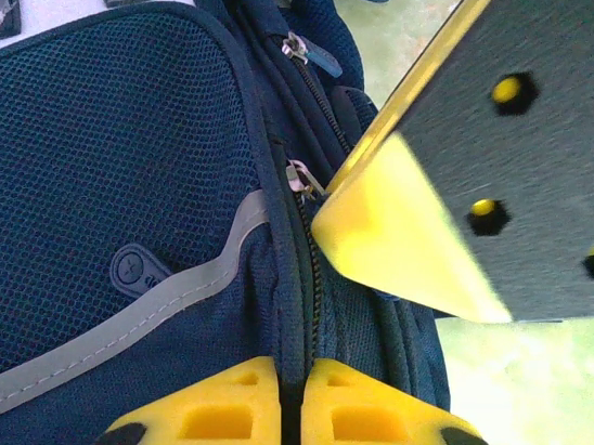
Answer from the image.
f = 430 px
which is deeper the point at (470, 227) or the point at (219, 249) the point at (219, 249)
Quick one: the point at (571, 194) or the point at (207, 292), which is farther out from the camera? the point at (207, 292)
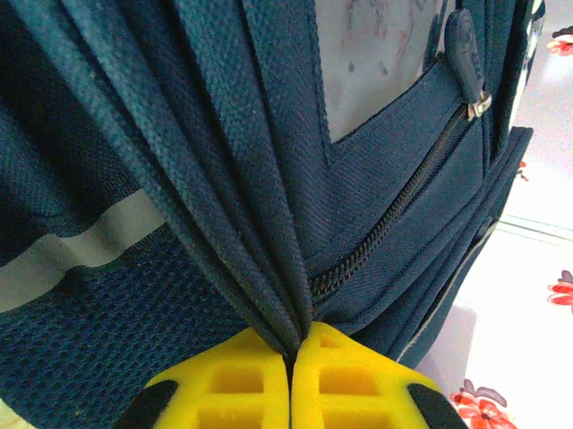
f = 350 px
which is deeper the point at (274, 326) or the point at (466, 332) the point at (466, 332)
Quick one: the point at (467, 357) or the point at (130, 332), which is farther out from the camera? the point at (467, 357)
